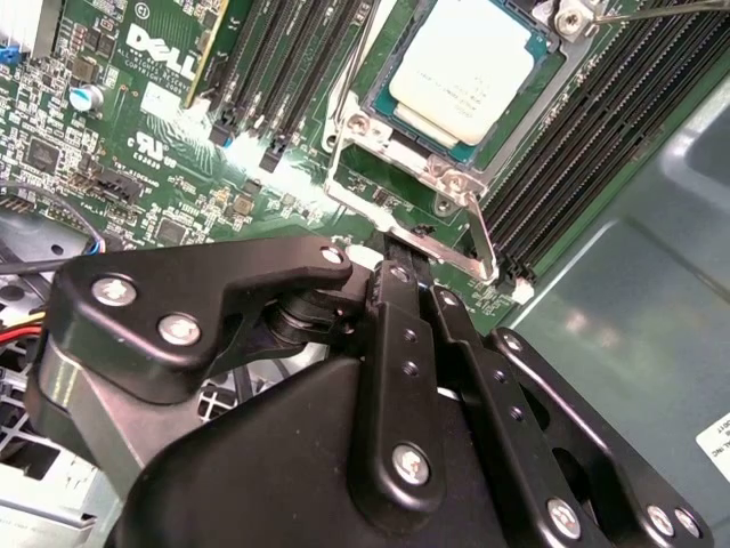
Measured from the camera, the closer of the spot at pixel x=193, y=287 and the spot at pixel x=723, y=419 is the spot at pixel x=193, y=287.
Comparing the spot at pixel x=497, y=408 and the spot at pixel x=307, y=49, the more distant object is the spot at pixel x=307, y=49.
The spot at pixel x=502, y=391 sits 0.090 metres from the camera.
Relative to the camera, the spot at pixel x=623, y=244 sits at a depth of 0.186 metres.
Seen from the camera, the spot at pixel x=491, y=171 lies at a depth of 0.192 metres.
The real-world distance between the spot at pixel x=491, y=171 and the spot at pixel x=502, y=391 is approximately 0.124 metres.
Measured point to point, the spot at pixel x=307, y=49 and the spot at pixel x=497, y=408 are 0.143 metres apart.
